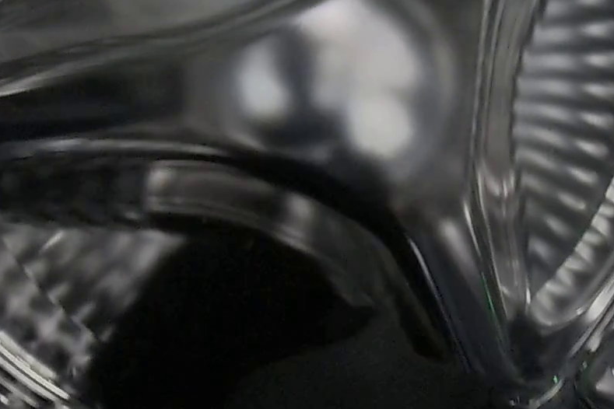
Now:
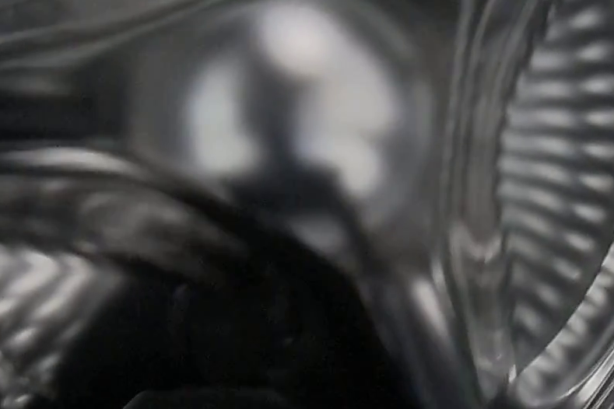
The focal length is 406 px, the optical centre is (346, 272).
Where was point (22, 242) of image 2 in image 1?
[98, 226]
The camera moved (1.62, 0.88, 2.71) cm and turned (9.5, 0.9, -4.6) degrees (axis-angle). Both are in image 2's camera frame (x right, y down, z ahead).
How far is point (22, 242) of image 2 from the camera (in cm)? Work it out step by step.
In image 1: (98, 226)
Lens distortion: too large to triangulate
Depth by eye: about 12.8 cm
